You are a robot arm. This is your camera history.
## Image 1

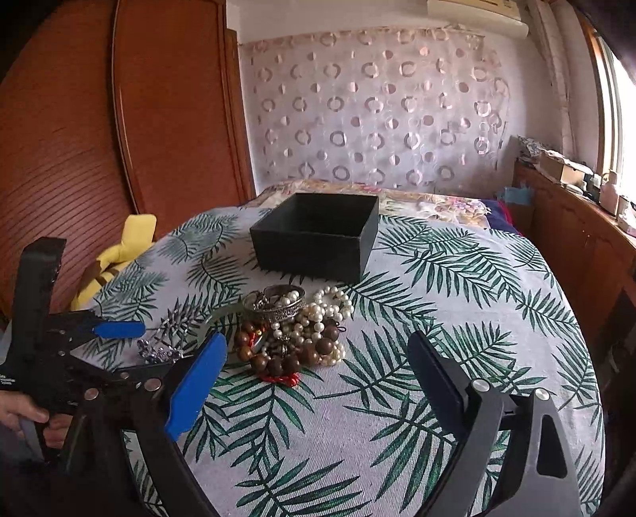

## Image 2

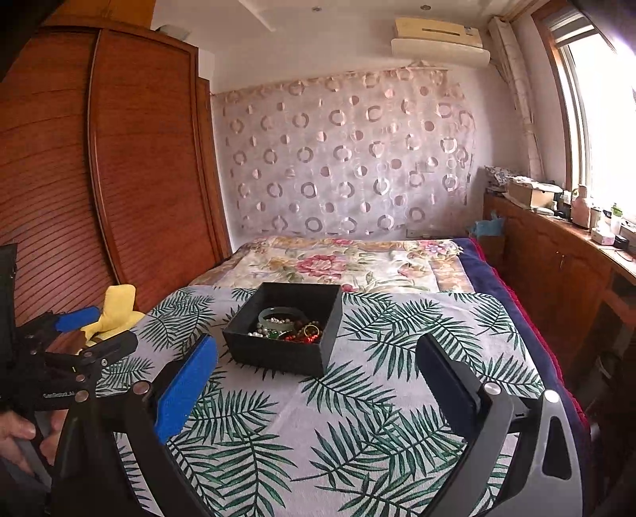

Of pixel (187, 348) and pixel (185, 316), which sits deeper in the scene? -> Pixel (185, 316)
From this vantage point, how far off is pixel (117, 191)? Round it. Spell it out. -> Seventy-one centimetres
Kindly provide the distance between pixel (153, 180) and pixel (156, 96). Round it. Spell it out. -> Forty-five centimetres
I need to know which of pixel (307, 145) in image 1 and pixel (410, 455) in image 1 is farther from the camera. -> Pixel (307, 145) in image 1
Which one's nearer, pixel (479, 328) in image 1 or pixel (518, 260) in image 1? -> Pixel (479, 328) in image 1
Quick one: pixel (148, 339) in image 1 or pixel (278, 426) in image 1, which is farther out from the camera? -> Pixel (148, 339) in image 1
